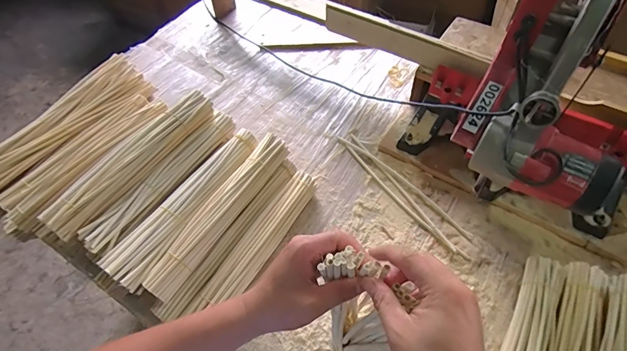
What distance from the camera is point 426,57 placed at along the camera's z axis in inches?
32.68

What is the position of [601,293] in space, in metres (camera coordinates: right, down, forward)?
(0.487, 0.200, 0.626)

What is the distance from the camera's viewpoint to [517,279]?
70.9 centimetres

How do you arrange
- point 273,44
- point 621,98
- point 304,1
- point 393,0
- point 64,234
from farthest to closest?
point 393,0 > point 273,44 > point 304,1 > point 621,98 > point 64,234

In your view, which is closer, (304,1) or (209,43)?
(304,1)

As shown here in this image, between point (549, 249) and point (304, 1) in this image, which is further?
point (304, 1)

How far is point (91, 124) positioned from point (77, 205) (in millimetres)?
356

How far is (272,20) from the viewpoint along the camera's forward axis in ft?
3.88

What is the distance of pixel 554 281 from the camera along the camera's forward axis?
653 mm

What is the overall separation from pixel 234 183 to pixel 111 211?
0.24 m

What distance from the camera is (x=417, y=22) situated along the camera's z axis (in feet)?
7.01

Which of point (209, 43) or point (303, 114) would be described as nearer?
point (303, 114)

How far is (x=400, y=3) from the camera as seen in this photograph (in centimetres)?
214.3

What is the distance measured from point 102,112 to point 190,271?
1.831ft

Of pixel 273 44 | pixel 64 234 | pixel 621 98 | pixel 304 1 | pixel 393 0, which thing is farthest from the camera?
pixel 393 0

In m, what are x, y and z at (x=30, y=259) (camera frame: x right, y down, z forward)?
(-1.327, 0.394, 1.742)

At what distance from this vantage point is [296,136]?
0.94 metres

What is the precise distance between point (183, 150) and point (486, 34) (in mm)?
778

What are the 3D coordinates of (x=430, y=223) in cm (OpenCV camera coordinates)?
(24.6, 10.0, 77.8)

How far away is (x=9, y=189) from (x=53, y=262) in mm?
1036

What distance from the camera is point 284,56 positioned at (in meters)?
1.10

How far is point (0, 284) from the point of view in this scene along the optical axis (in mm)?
1733

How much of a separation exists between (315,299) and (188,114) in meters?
0.58
